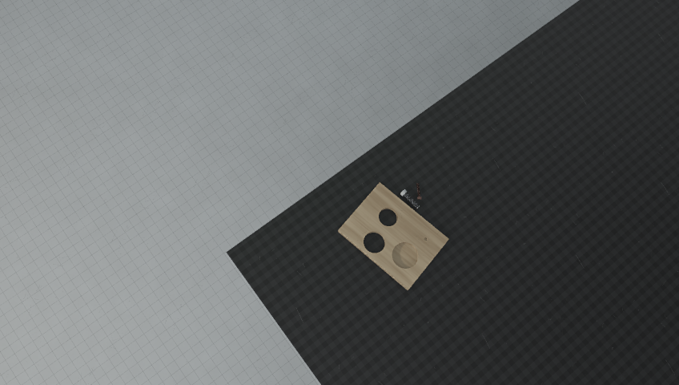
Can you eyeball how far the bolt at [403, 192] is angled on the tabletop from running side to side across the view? 46°.
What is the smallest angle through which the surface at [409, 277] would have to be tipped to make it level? 0°.
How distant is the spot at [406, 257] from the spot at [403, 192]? 4.6 inches.
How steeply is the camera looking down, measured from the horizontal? 74°.
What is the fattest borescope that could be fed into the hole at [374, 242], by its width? 1.5 inches.
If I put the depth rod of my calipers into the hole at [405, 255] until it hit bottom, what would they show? 0.3 inches.
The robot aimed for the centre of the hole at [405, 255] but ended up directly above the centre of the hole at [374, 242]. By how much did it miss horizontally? 2.3 inches.
